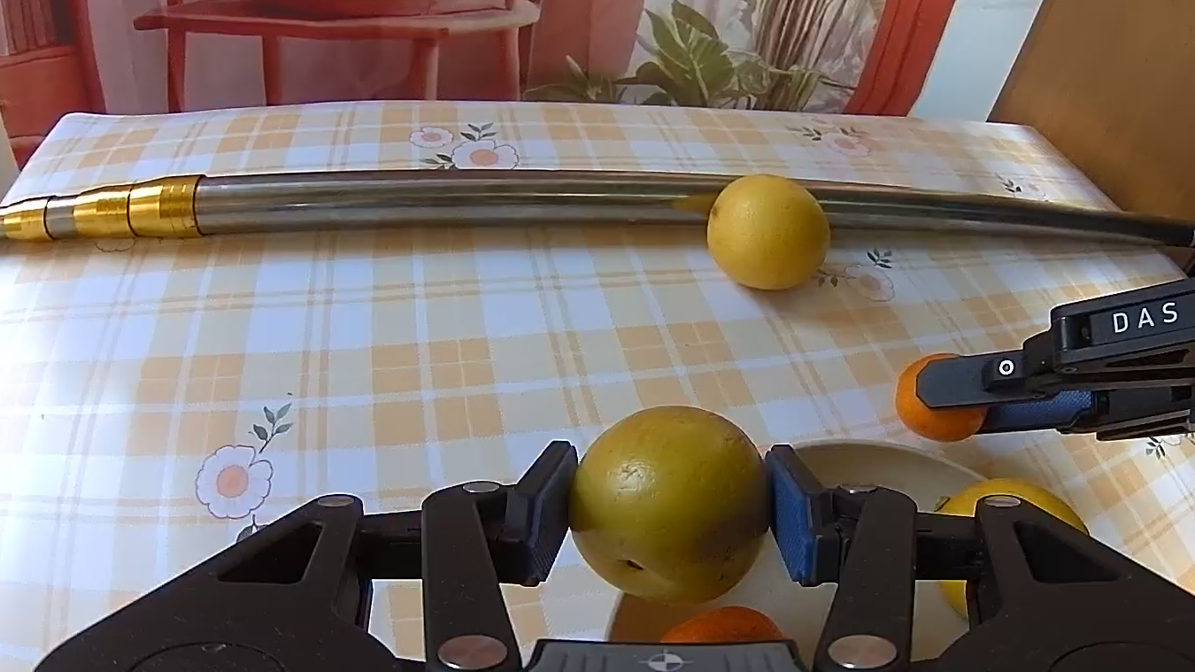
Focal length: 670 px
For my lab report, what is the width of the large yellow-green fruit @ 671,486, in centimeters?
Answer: ~3.9 centimetres
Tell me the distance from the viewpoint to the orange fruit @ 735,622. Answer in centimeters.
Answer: ~16.6 centimetres
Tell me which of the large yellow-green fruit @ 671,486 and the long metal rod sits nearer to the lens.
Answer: the large yellow-green fruit
